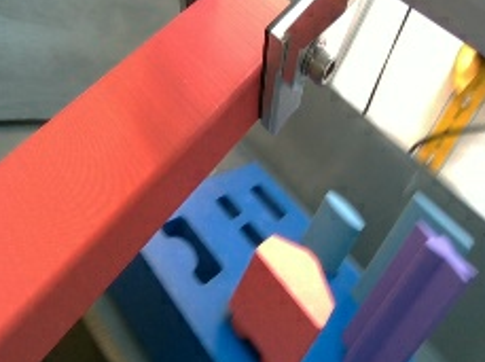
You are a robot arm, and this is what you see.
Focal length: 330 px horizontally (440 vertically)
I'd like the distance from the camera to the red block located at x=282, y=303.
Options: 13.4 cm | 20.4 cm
20.4 cm

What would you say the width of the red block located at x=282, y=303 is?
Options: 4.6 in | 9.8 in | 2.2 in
2.2 in

